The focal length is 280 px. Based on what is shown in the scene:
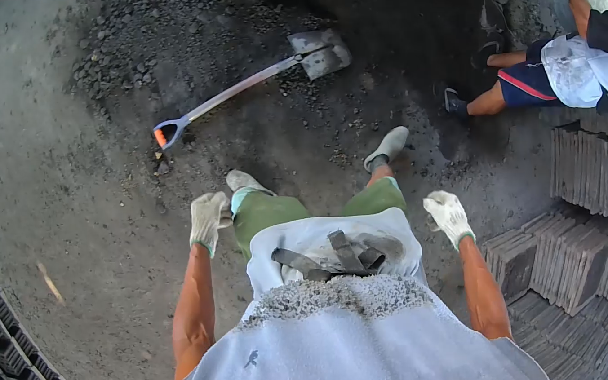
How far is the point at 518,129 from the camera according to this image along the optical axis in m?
1.244

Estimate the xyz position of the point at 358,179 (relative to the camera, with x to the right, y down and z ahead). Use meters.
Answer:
(0.254, -0.051, 1.276)

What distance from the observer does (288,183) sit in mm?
1233

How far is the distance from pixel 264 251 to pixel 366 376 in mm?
328

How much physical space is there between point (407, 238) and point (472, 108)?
39.72 inches

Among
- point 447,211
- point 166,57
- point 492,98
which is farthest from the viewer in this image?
point 166,57

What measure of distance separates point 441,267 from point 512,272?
0.464 m

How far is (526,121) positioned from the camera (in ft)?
3.970

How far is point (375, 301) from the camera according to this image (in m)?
0.278

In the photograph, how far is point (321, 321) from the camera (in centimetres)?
24.4

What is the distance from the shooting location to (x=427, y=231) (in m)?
1.356

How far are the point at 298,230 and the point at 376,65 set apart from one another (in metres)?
1.012

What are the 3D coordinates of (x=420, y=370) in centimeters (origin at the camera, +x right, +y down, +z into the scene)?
(9.1, 14.0, 16.7)

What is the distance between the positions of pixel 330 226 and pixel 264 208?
22.7cm

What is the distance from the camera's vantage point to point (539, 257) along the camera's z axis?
3.823 feet

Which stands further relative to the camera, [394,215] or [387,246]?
[394,215]

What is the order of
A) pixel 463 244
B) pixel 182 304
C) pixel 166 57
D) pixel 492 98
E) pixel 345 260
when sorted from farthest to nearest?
pixel 166 57
pixel 492 98
pixel 463 244
pixel 182 304
pixel 345 260

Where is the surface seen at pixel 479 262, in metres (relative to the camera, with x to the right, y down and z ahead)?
(0.326, 0.129, 0.425)

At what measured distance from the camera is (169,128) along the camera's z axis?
3.549ft

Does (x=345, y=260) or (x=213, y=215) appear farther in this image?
(x=213, y=215)

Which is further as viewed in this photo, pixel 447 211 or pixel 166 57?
pixel 166 57

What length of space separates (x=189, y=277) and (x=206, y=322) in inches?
3.46

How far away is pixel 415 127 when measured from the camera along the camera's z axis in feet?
4.109
